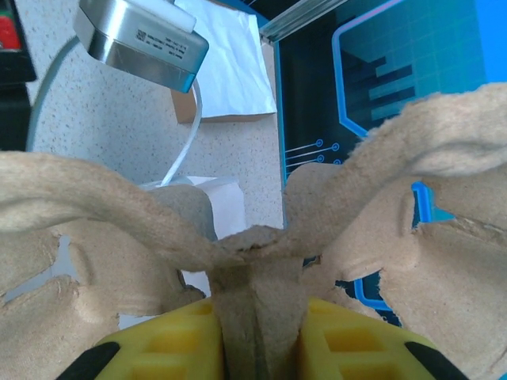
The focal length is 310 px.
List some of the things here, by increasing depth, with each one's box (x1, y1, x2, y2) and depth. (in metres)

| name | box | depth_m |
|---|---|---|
| silver metal scanner | [74, 0, 209, 93] | 0.116 |
| brown cardboard box | [171, 0, 273, 124] | 0.514 |
| white paper | [175, 0, 276, 117] | 0.565 |

